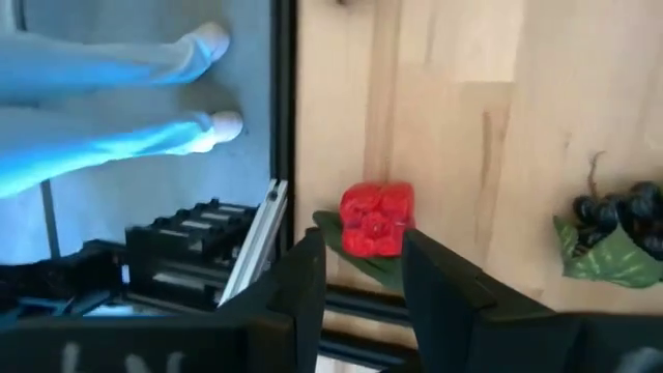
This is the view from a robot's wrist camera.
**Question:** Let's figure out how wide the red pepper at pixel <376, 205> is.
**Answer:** about 5.2 centimeters

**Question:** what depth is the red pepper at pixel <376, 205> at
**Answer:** about 24.7 centimeters

